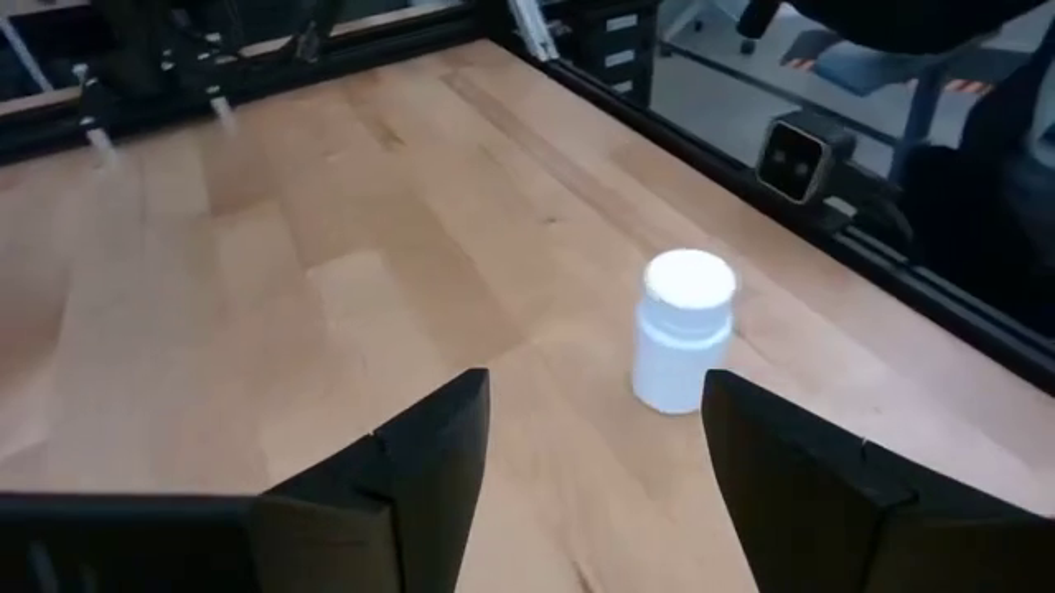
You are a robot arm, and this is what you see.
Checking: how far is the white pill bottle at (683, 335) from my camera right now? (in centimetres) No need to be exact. 21 centimetres or so.
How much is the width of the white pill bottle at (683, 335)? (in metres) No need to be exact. About 0.04 metres across.
